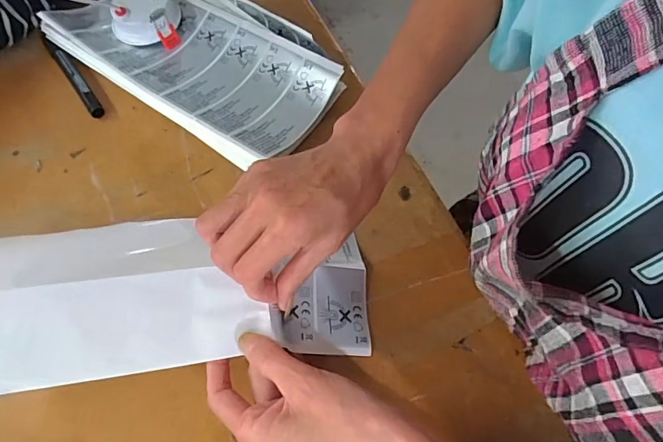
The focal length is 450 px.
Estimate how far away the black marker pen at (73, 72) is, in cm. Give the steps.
Edges: (44, 35), (100, 119)
True size parallel to the image plane ≈ 10.3 cm
Apparent size = √((100 − 44)² + (119 − 35)²) = 101 px
Depth = focal length × true size / apparent size = 450 × 10.3 / 101 = 45.9 cm
